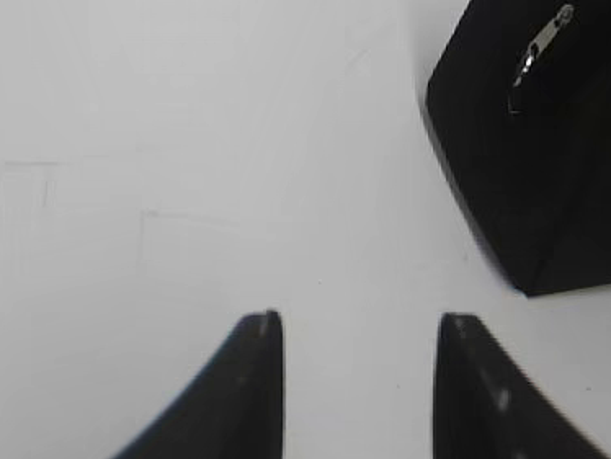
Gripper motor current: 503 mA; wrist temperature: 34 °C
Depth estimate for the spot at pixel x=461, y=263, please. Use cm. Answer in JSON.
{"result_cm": 44.4}

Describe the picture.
Two dark, blurry gripper fingers are open over a pale, lightly marked surface, with a black object bearing a shiny metallic piece at the upper right.

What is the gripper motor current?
503 mA

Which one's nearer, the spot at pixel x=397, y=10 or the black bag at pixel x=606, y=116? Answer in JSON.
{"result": "black bag at pixel x=606, y=116"}

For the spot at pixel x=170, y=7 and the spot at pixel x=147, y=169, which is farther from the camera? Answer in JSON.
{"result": "spot at pixel x=170, y=7"}

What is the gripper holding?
The gripper isn't holding anything.

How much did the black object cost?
Can't tell from the photo.

